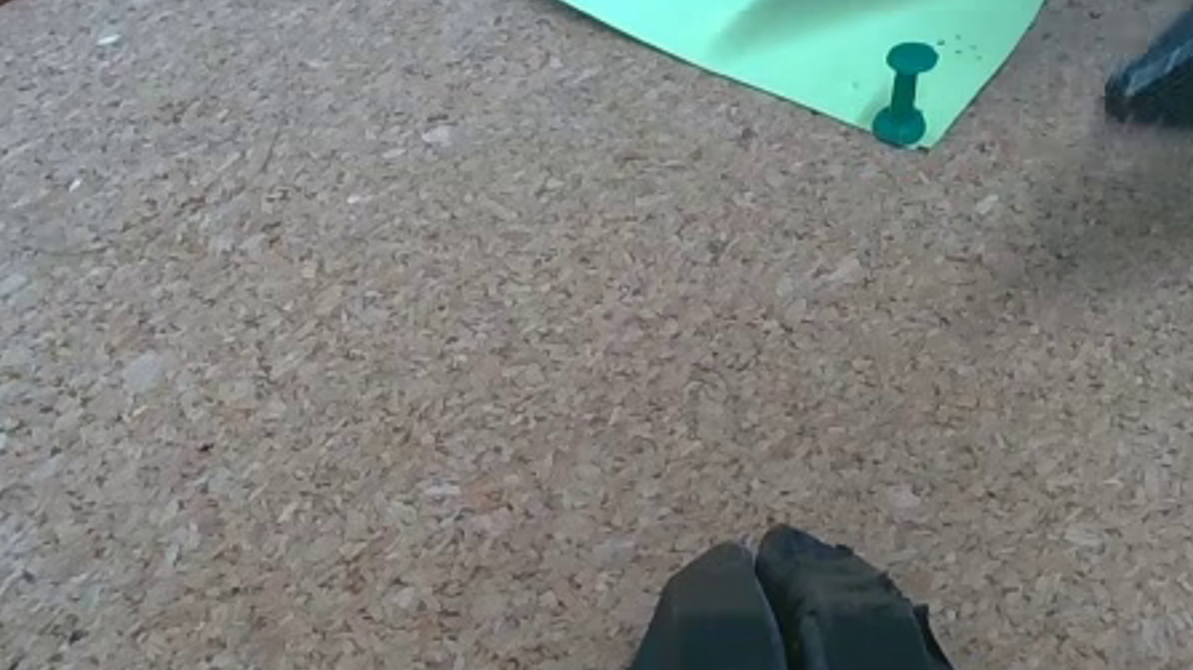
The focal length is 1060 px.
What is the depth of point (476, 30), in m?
0.166
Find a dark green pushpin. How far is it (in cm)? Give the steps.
Pixel: (900, 121)
Edges: (896, 145), (912, 42)
Span in pixels = sqrt((912 - 896)**2 + (145 - 42)**2) = 104 px
Actual span ~ 1.5 cm
Depth = focal length * actual span / span in pixels = 1060 * 1.5 / 104 = 15.3 cm
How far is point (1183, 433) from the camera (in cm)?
12.2
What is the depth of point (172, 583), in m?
0.104
